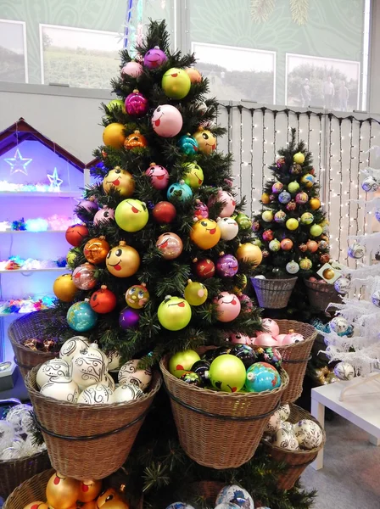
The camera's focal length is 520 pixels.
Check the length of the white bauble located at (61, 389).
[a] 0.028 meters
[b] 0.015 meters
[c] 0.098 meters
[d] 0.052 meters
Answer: [c] 0.098 meters
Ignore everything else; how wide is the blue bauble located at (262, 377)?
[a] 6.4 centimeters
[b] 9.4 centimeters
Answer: [b] 9.4 centimeters
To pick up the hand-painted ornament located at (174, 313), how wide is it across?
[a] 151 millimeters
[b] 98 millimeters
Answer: [b] 98 millimeters
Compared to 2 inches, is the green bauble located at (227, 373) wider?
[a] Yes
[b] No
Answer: [a] Yes
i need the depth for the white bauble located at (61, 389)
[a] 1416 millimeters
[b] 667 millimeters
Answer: [a] 1416 millimeters
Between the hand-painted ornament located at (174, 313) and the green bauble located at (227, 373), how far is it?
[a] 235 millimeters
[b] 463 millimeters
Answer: [a] 235 millimeters
